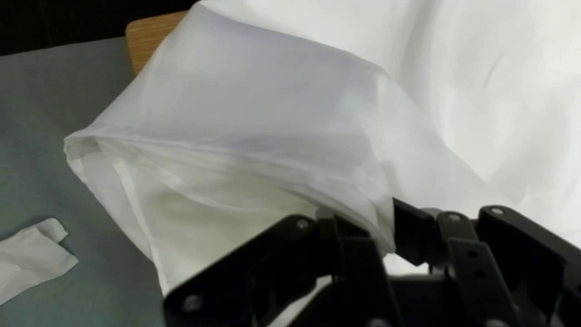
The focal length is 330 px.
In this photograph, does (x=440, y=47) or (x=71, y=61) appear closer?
(x=440, y=47)

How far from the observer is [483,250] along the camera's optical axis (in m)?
0.095

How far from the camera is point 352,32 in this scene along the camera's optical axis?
0.314 metres

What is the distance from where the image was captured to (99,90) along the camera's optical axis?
0.611 meters

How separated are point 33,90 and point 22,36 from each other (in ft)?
1.645

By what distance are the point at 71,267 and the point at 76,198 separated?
146 millimetres

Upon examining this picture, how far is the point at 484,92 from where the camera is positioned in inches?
12.88

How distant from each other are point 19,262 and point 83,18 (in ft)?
2.216

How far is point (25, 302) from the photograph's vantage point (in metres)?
0.683

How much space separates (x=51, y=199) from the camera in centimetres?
64.4

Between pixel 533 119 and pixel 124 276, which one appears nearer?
pixel 533 119

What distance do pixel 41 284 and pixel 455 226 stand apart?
2.717 ft

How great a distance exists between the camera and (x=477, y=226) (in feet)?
0.401

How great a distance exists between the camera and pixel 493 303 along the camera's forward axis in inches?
2.93

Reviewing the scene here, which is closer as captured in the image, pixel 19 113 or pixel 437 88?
pixel 437 88

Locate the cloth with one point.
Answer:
[254, 100]

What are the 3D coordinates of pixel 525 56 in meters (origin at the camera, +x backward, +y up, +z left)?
(-0.324, 0.106, -0.225)

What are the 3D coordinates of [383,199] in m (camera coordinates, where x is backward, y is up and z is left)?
(-0.142, -0.015, -0.039)
